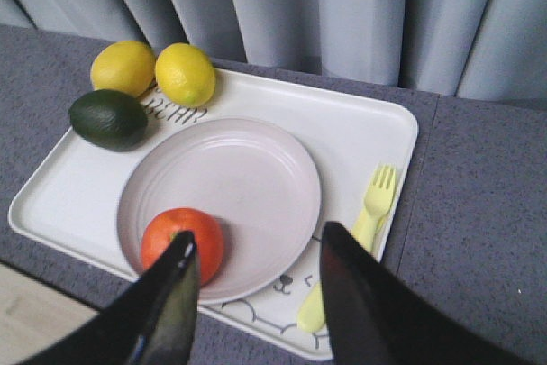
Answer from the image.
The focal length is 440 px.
Question: Would turning the camera right reduce the error in centring the yellow plastic fork at column 379, row 194?
Answer: yes

Question: Splitting the photo down the middle, which half would be safe to throw away if the yellow plastic fork at column 379, row 194 is needed, left or right?
Answer: left

Question: Suppose the white rectangular tray at column 65, row 206 gets flicked horizontally so it leaves the picture as soon as possible. Does it go left or right?
Answer: left

